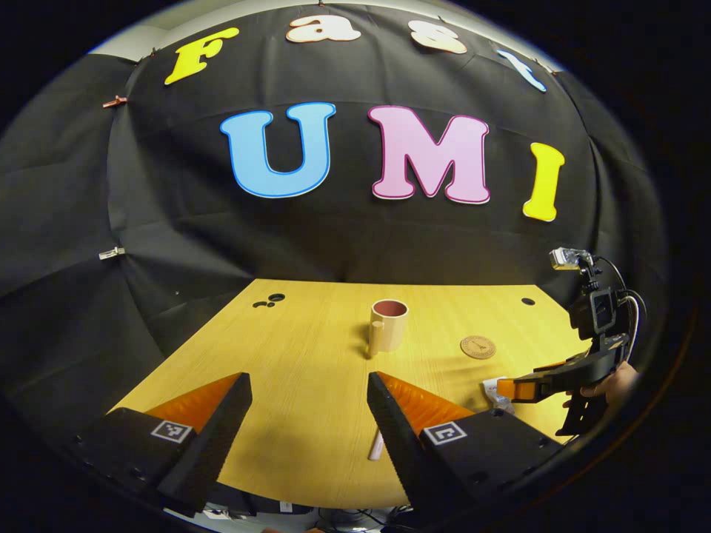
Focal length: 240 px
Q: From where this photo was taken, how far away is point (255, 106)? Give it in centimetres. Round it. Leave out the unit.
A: 48
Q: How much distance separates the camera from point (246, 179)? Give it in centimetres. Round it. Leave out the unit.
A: 58
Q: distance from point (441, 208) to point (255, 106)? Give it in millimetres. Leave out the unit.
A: 634
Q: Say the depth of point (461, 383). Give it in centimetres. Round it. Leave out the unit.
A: 38
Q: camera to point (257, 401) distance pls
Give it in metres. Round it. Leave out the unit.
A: 0.32
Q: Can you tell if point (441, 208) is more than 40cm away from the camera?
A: Yes.
